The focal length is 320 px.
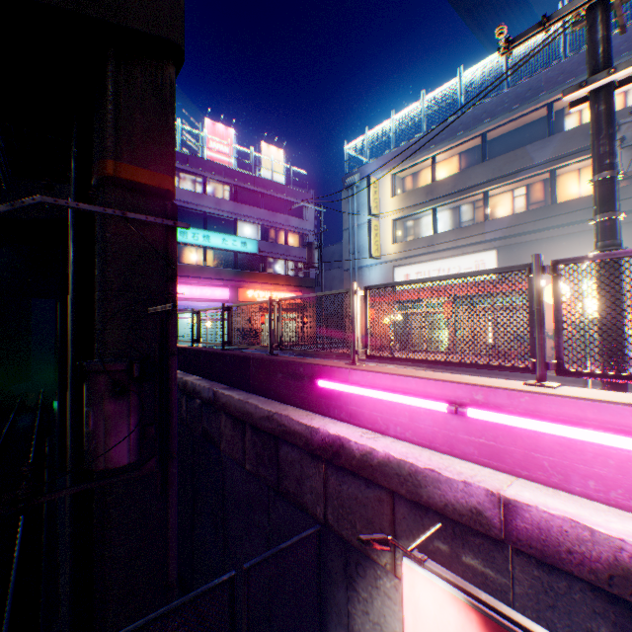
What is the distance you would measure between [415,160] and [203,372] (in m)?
17.3

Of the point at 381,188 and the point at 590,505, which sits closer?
the point at 590,505

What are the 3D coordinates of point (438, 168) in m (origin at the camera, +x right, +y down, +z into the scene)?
(7.34, -8.81, 18.86)

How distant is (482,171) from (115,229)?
16638mm

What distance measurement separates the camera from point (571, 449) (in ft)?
8.74

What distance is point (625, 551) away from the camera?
2.03 m

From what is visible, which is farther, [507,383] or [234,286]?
[234,286]

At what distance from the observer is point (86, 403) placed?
4875 mm

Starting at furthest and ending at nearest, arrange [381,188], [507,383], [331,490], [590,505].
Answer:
[381,188] > [331,490] > [507,383] > [590,505]

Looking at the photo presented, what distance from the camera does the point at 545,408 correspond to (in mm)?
2807

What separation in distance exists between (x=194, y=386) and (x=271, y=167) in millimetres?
30128

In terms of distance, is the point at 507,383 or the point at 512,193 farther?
the point at 512,193

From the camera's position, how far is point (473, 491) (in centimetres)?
277

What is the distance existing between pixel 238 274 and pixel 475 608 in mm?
27639

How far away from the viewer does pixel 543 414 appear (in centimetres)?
282

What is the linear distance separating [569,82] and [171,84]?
1587 centimetres

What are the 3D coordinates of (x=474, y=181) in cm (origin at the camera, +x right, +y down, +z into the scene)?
(815, -693, 1625)

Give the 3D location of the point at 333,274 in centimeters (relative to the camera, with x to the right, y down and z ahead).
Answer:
(214, -520, 3919)

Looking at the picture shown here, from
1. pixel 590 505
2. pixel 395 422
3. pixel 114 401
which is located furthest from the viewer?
pixel 114 401

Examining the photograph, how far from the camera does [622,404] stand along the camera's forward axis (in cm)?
243

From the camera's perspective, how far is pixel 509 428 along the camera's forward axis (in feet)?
9.94

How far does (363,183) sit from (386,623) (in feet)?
74.0

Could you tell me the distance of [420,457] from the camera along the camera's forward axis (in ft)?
10.9
